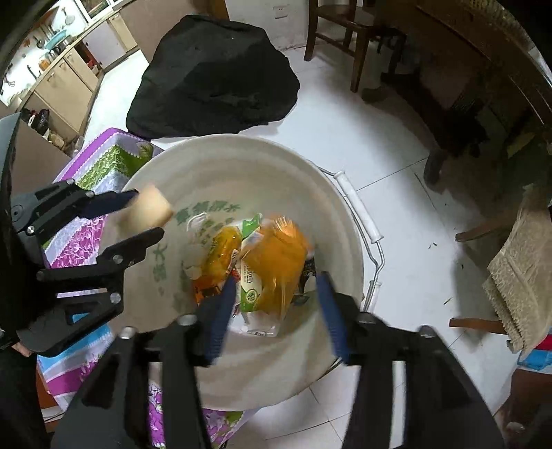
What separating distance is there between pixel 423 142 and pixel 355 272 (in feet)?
3.15

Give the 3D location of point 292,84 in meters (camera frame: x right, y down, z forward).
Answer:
(0.070, -0.690, 0.836)

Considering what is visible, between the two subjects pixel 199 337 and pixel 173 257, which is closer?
pixel 199 337

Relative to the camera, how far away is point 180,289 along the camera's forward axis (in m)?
0.28

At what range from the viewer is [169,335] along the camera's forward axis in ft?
0.21

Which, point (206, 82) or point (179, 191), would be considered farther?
point (206, 82)

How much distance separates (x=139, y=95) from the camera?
2.589ft

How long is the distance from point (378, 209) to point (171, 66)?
1.08 meters

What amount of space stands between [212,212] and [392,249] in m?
0.61

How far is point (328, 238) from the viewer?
0.584 feet

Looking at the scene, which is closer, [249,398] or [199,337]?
[199,337]

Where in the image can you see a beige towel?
(518, 273)

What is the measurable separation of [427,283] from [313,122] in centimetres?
78.5

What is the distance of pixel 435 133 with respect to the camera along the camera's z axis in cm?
56.1

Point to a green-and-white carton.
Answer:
(252, 290)

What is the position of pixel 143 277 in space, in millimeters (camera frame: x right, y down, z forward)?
(-158, 56, 210)

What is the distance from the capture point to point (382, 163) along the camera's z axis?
0.74 metres

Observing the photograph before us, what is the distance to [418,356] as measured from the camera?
54 mm

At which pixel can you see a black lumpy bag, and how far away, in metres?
(214,76), 0.662 metres

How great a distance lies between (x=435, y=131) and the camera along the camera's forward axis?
0.56 m

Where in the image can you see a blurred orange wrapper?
(279,256)

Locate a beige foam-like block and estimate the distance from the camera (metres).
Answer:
(148, 211), 0.139 metres

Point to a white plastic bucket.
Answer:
(242,142)
